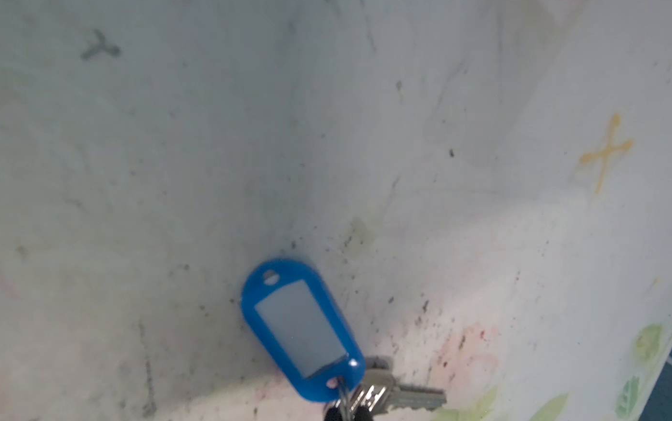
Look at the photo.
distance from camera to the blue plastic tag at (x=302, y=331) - 0.09 m
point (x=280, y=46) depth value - 0.07 m
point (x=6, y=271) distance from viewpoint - 0.06 m
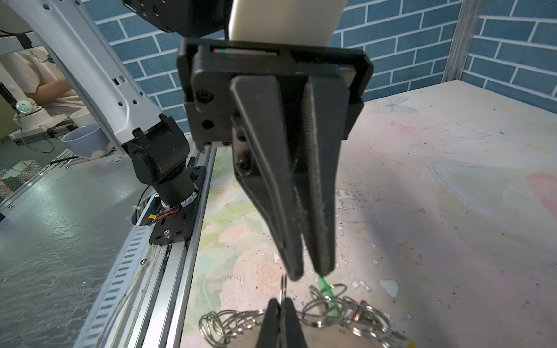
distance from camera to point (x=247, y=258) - 0.31 m
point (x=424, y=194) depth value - 0.34 m
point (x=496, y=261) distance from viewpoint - 0.25 m
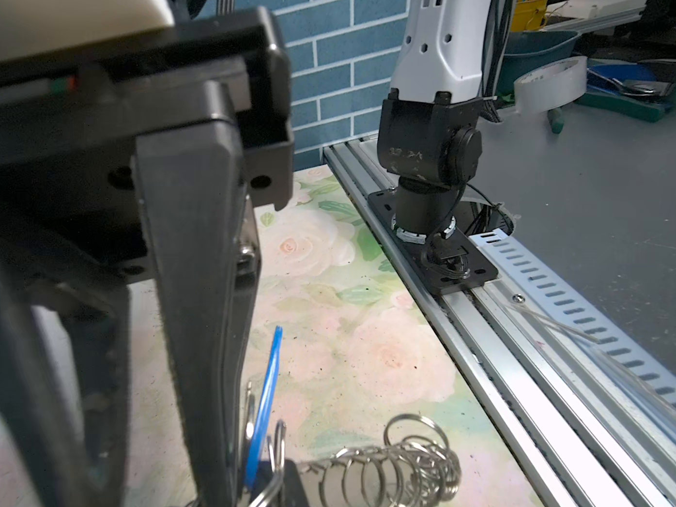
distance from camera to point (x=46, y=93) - 0.05 m
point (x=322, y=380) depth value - 0.28 m
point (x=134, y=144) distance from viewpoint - 0.06 m
